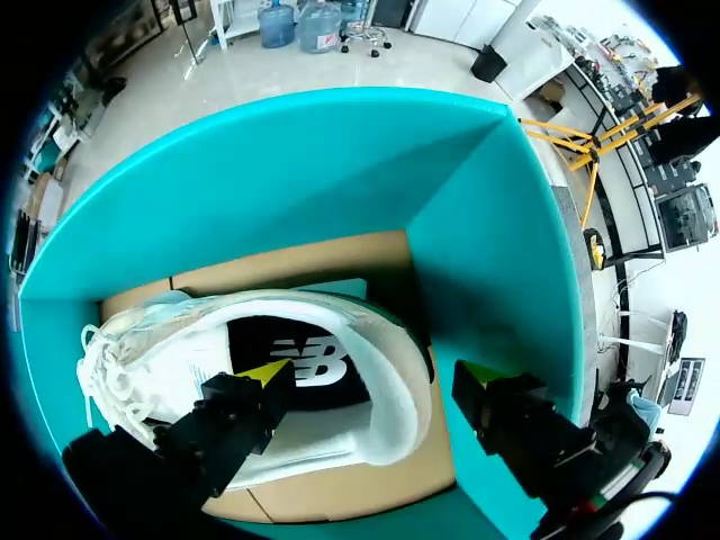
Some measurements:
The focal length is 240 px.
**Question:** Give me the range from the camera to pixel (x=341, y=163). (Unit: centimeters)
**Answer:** 8.1 cm.

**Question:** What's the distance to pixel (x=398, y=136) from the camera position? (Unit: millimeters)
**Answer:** 71 mm.

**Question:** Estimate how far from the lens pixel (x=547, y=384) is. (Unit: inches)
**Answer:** 2.8 in.

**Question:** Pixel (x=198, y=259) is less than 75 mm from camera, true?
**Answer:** No.

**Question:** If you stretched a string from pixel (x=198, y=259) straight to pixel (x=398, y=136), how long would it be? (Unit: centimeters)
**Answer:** 15.2 cm.

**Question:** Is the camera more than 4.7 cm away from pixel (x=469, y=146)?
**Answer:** Yes.

